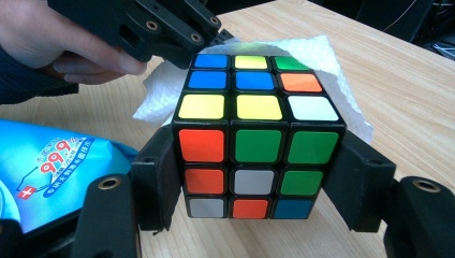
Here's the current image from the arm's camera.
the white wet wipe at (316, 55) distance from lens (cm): 9.6
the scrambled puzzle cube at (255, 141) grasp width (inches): 2.2
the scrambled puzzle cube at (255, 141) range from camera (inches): 3.1
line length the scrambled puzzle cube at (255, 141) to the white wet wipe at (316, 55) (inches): 1.9
